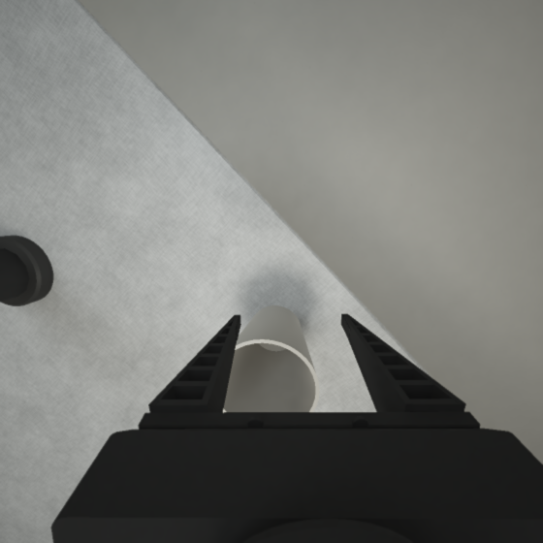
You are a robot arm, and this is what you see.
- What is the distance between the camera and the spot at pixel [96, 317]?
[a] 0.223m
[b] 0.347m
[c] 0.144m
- [b] 0.347m
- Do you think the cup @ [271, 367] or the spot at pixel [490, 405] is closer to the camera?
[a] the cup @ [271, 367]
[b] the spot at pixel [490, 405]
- [a] the cup @ [271, 367]
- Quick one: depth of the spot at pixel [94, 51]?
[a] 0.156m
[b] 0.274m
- [b] 0.274m
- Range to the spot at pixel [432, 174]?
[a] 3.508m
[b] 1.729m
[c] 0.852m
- [c] 0.852m
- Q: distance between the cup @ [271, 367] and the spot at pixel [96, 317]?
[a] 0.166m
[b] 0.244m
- [b] 0.244m
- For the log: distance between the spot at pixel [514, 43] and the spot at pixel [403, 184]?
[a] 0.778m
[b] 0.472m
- [b] 0.472m
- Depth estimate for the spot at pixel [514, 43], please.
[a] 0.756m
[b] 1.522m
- [a] 0.756m
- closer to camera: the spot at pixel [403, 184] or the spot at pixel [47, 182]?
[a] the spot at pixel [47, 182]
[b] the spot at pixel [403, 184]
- [a] the spot at pixel [47, 182]
